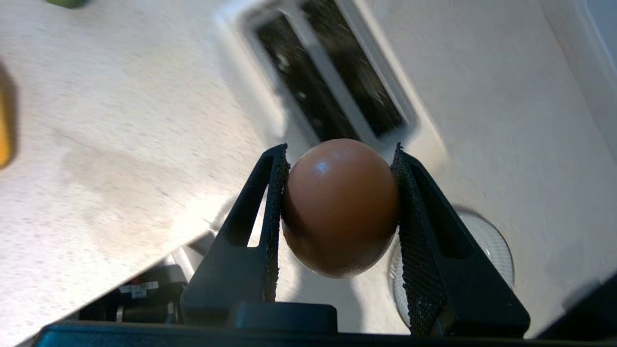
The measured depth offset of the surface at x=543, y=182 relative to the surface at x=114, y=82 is 5.9 cm.
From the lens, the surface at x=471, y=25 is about 42.1 cm away.
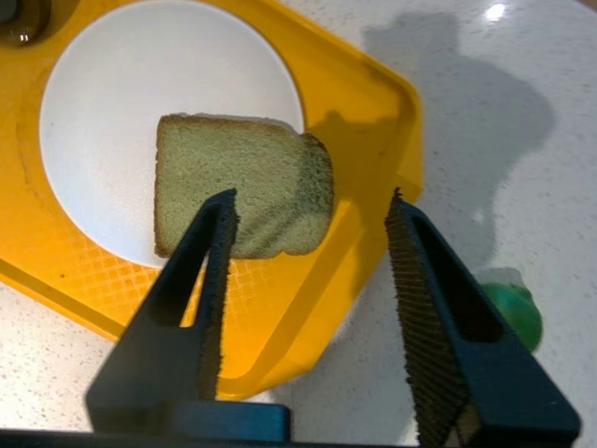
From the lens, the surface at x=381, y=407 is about 37.3 cm away.
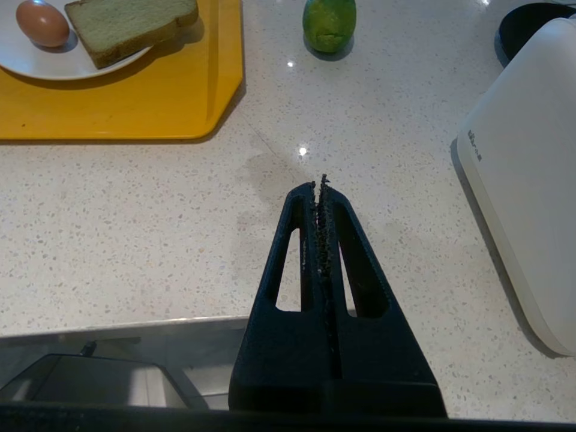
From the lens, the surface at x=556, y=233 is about 28.3 cm away.
